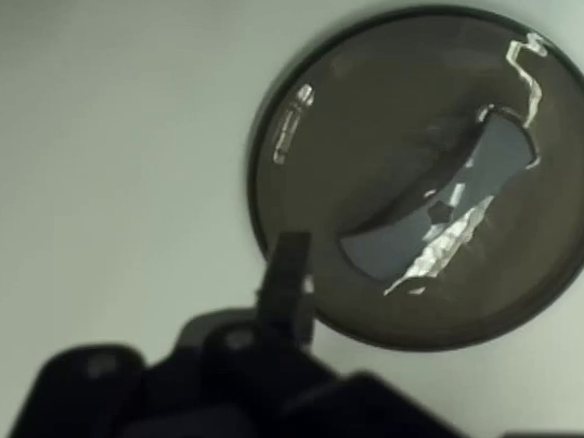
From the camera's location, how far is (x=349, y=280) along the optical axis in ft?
0.844

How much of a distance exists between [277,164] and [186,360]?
12.8cm

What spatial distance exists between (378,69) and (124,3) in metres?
0.074

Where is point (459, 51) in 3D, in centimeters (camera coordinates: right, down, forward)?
(4.9, -4.9, 22.6)

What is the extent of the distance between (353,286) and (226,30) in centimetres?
9.0

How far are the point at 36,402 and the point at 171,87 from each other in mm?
143

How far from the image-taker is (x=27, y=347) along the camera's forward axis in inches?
10.79

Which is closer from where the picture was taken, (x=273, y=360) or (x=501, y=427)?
(x=273, y=360)

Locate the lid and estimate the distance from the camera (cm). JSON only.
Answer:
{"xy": [367, 123], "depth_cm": 23.6}

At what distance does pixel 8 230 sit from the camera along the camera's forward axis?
256 mm

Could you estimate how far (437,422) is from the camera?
0.303 feet

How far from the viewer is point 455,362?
27.4 centimetres

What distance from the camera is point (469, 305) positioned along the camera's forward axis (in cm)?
26.0

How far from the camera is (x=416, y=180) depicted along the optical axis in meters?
0.242

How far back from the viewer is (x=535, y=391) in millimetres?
279

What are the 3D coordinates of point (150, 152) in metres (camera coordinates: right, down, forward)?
(-0.042, -0.020, 0.244)

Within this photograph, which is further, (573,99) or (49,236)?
(49,236)

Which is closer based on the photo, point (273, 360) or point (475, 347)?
point (273, 360)
